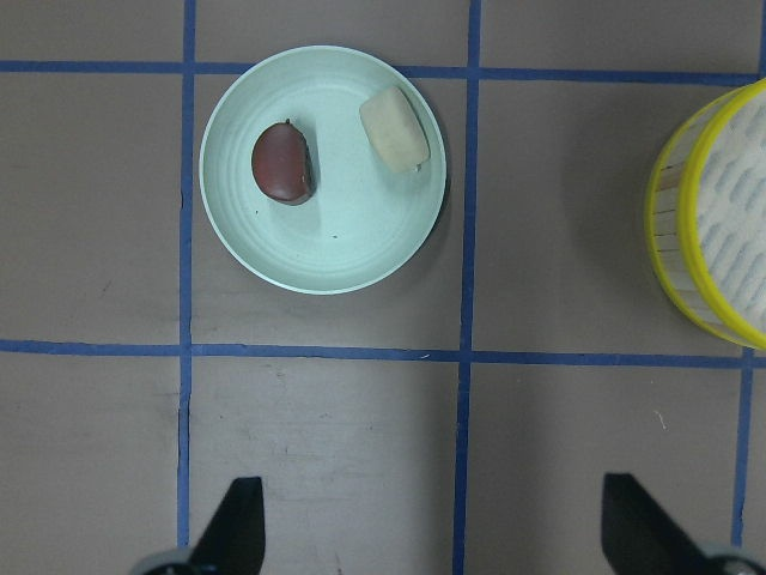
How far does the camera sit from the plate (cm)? ~47.1 centimeters
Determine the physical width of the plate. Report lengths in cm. ~20.1 centimeters
